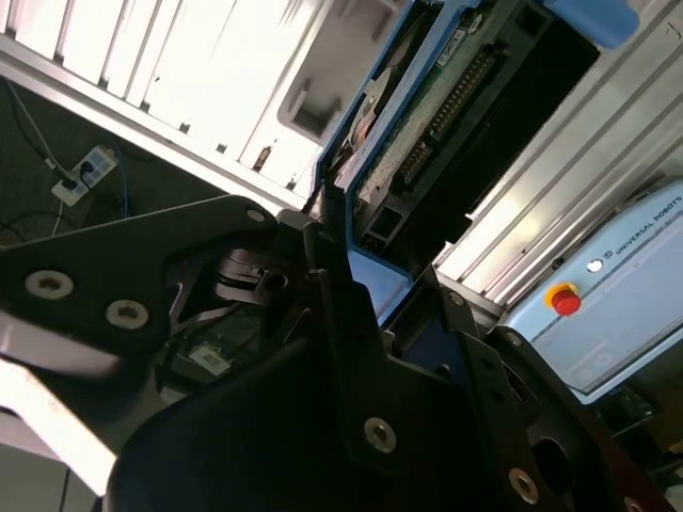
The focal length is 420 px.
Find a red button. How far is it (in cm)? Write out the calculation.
Position in the image: (566, 301)
Endpoints: (556, 312), (574, 293)
Span in pixels = sqrt((574 - 556)**2 + (312 - 293)**2) = 26 px
Actual span ~ 2.8 cm
Depth = focal length * actual span / span in pixels = 420 * 2.8 / 26 = 45.2 cm
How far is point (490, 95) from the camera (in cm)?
10.9
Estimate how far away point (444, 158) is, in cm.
11.9
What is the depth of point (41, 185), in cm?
131.5
